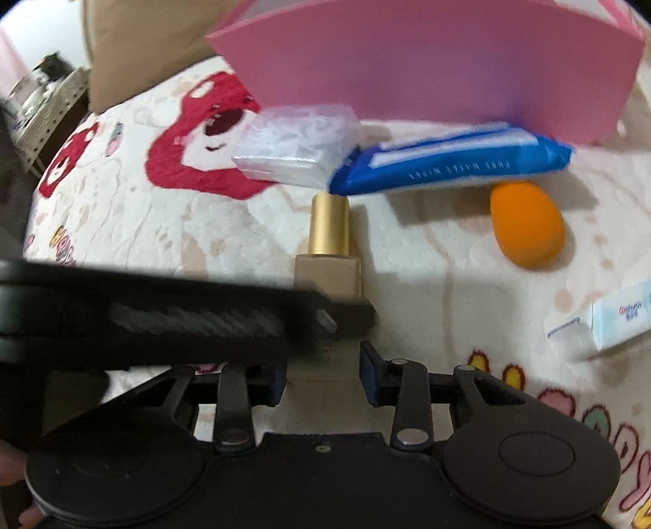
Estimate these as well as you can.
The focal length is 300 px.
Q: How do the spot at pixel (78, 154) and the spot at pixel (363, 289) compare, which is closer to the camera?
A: spot at pixel (363, 289)
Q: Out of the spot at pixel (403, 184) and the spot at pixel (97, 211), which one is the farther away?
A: spot at pixel (97, 211)
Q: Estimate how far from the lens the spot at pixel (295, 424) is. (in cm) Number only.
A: 14.9
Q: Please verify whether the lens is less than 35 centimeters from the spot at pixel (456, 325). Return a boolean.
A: True
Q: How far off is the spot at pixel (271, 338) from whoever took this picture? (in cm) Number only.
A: 7.3
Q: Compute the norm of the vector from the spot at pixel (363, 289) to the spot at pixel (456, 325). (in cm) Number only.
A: 5.5
